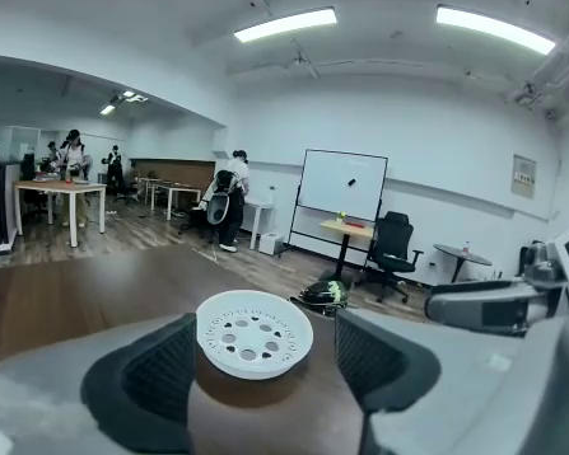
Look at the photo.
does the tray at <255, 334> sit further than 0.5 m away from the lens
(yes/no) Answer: no
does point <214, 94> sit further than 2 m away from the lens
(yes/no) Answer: yes
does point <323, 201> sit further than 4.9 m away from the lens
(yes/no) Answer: no
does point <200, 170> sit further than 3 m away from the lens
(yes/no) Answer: yes
